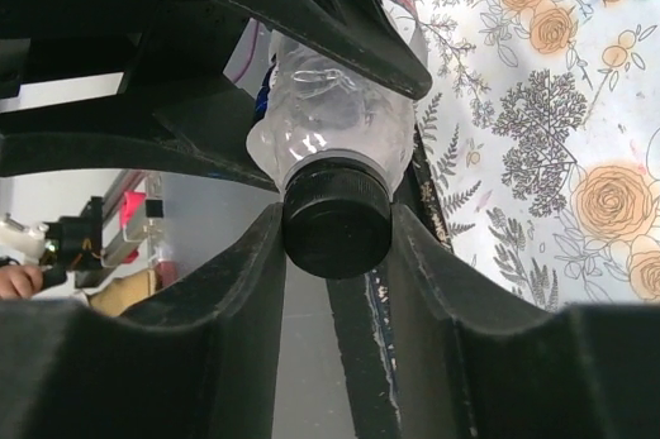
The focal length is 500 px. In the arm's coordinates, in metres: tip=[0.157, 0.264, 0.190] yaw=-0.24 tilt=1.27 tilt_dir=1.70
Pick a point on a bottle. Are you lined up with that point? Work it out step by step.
Bottle: pixel (332, 132)
Where the gripper would land if lowered straight down: (601, 234)
Offset right in the image ≈ 0.004 m
Offset up in the image ≈ 0.024 m
Image right, in the arm's axes = (cos(yaw), sin(yaw)) = (cos(-0.24), sin(-0.24)) = (0.971, -0.238)
Image up, in the arm's axes = (-sin(yaw), cos(yaw)) = (0.238, 0.971)
Move = offset right × image right + offset up × image up = 0.004 × (0.971, -0.238) + 0.024 × (0.238, 0.971) = (0.010, 0.022) m
Target = tip + move = (0.157, 0.264) + (0.010, 0.022) = (0.167, 0.286) m
Length of the move = √(0.010² + 0.022²) = 0.024 m
Lined up (within 0.02 m)? 0.024 ≥ 0.02, so no
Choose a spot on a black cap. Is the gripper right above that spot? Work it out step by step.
Black cap: pixel (337, 225)
Where the gripper would land if lowered straight down: (601, 234)
Offset right in the image ≈ 0.016 m, after correcting for the viewing angle (in raw pixels, the point is left of the landing spot)
Offset up in the image ≈ -0.004 m
Image right, in the arm's axes = (cos(yaw), sin(yaw)) = (cos(-0.24), sin(-0.24)) = (0.971, -0.238)
Image up, in the arm's axes = (-sin(yaw), cos(yaw)) = (0.238, 0.971)
Move = offset right × image right + offset up × image up = 0.016 × (0.971, -0.238) + (-0.004) × (0.238, 0.971) = (0.015, -0.008) m
Target = tip + move = (0.157, 0.264) + (0.015, -0.008) = (0.172, 0.256) m
Length of the move = √(0.015² + (-0.008)²) = 0.017 m
Lined up (within 0.02 m)? 0.017 < 0.02, so yes
